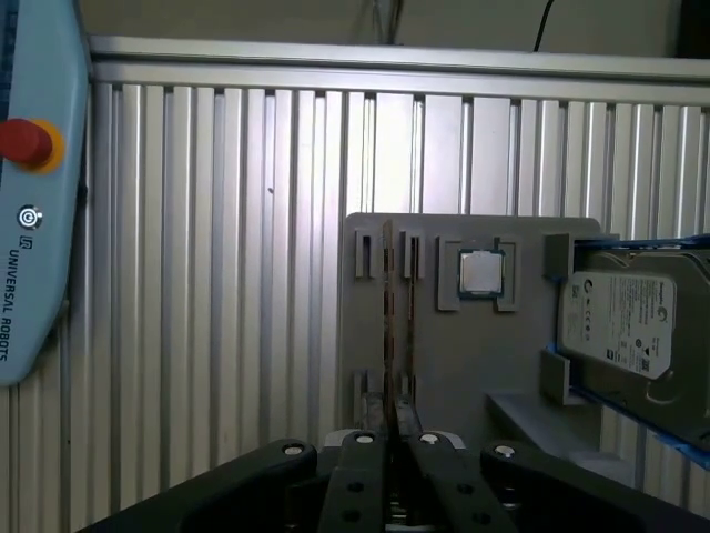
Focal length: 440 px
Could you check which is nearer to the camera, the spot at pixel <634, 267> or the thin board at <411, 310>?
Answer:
The spot at pixel <634, 267> is nearer.
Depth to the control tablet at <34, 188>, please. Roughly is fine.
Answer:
It's roughly 0.30m from the lens.
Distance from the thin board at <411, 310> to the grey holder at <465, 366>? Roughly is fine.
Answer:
About 0.07m apart.
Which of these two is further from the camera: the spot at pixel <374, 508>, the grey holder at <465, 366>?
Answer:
The grey holder at <465, 366> is farther.
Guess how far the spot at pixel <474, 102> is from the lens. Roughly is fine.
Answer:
The camera is 0.35m from the spot at pixel <474, 102>.
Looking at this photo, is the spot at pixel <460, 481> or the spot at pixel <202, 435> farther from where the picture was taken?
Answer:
The spot at pixel <202, 435> lies farther out.
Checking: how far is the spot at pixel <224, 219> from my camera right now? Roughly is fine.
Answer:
Roughly 0.35m.
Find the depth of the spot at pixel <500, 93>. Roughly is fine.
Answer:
It's 0.35m away.
